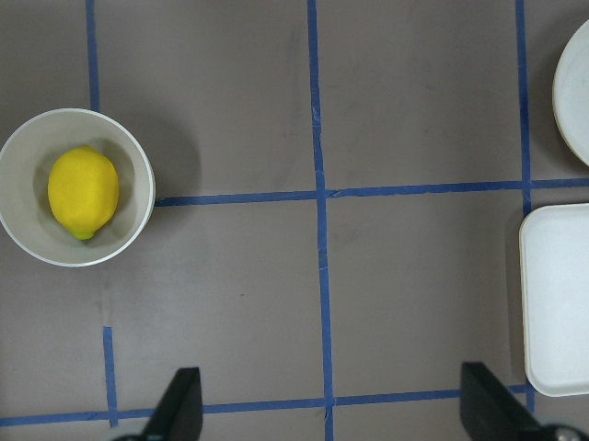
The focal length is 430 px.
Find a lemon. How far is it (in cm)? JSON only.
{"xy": [83, 188], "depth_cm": 41.5}
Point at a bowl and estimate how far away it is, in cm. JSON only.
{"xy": [29, 153], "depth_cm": 42.6}
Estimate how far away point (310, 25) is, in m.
0.476
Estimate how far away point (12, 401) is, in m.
0.480
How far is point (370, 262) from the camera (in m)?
0.488
